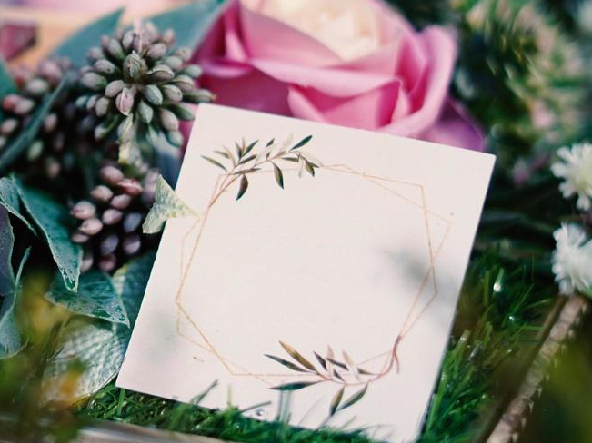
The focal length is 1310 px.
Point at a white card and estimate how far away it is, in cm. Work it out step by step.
Pixel: (307, 274)
Opposite edges: (117, 380), (492, 167)
Size in pixels = sqrt((492 - 117)^2 + (380 - 167)^2) = 431 px
Physical size: about 9.4 cm
Depth = focal length * physical size / size in pixels = 1310 * 9.4 / 431 = 28.6 cm
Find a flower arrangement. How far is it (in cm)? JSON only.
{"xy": [63, 139], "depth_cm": 30.8}
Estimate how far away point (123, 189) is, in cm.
29.2
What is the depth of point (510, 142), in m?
0.35
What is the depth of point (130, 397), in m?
0.28
